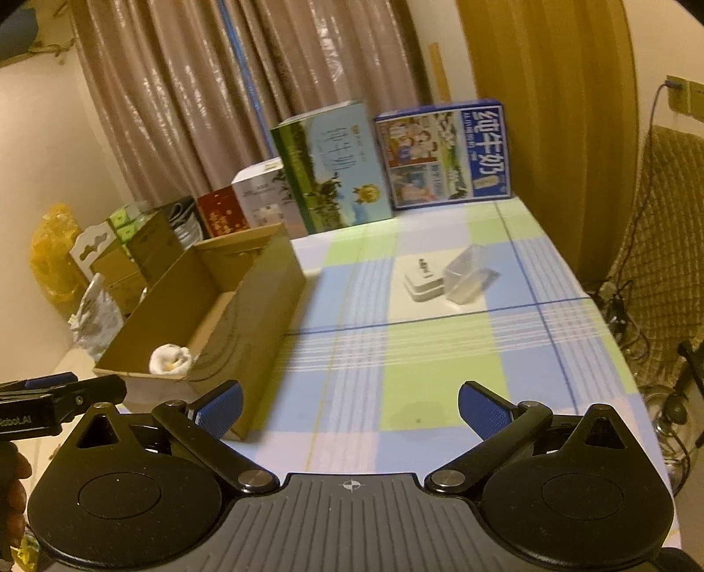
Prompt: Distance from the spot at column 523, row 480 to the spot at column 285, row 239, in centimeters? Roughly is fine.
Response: Roughly 55 centimeters.

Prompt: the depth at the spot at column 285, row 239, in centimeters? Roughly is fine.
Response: Around 56 centimeters.

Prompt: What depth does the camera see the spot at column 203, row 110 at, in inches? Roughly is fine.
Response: I'd estimate 54 inches.

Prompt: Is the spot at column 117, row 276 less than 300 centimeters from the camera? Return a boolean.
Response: True

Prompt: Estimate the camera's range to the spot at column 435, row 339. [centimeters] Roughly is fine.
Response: Maybe 44 centimeters.

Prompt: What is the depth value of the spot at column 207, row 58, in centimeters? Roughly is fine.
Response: 119 centimeters, roughly.

